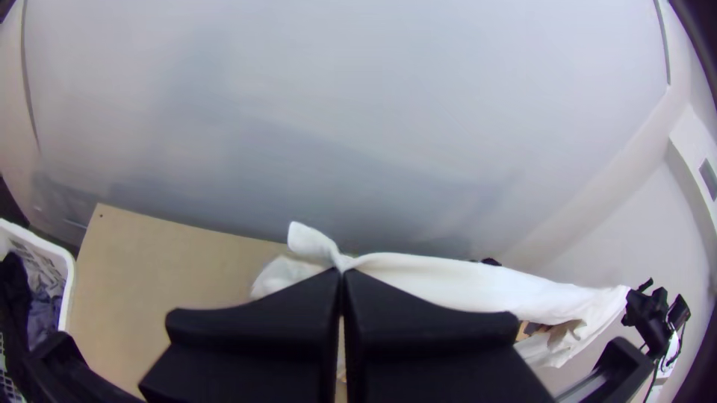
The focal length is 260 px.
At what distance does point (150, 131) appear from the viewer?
398mm

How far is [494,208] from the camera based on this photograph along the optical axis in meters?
0.731

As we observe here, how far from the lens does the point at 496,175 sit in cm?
60.4

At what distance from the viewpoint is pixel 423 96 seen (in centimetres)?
41.6

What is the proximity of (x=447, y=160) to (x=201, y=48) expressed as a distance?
544mm

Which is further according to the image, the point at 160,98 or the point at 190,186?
the point at 190,186

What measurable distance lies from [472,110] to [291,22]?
1.218 ft

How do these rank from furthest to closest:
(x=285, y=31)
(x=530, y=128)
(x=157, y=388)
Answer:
1. (x=530, y=128)
2. (x=285, y=31)
3. (x=157, y=388)

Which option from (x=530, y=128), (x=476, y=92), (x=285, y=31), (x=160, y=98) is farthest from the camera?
(x=530, y=128)

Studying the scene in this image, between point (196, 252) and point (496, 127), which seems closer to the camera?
point (196, 252)

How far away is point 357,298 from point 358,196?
1.855 feet

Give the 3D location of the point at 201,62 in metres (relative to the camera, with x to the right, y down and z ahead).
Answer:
(-0.222, -0.230, 0.320)

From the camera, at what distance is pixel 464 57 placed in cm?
35.1

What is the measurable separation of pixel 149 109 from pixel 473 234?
40.04 inches

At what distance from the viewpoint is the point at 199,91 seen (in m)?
0.361

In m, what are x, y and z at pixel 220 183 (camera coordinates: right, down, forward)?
(-0.270, -0.052, 0.537)

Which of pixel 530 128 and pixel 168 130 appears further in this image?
pixel 530 128

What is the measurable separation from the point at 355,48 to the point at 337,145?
200 millimetres

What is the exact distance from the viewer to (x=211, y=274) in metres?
0.414

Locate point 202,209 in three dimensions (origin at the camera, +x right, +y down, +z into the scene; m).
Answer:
(-0.357, 0.008, 0.597)

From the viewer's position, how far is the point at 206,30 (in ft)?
0.915

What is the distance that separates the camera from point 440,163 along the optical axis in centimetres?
55.7

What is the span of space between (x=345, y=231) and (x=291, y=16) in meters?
0.573
